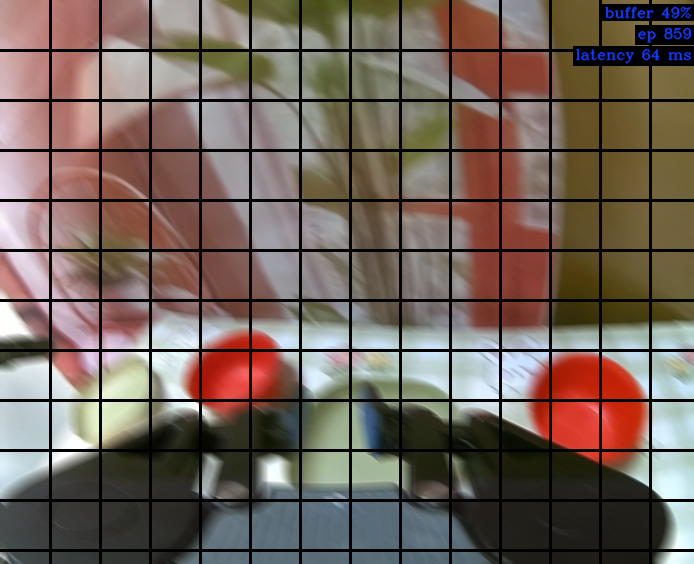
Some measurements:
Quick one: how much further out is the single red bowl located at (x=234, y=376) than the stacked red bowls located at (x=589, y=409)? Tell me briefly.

Roughly 15.2 centimeters farther from the camera.

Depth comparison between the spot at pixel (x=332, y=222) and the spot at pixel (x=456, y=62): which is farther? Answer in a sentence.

It's the spot at pixel (x=332, y=222).

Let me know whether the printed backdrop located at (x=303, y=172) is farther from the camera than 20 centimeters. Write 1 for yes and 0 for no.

1

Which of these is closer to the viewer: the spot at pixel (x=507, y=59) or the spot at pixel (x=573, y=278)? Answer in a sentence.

Pretty sure it's the spot at pixel (x=507, y=59).

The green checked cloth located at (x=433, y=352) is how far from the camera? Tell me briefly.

Looks like 40.1 centimeters.

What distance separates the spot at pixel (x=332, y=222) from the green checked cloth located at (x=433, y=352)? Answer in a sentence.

I get 19.9 centimeters.

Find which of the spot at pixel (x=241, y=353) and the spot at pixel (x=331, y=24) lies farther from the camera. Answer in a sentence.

The spot at pixel (x=241, y=353) is farther.

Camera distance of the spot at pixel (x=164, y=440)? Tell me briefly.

Estimated at 7.0 centimeters.

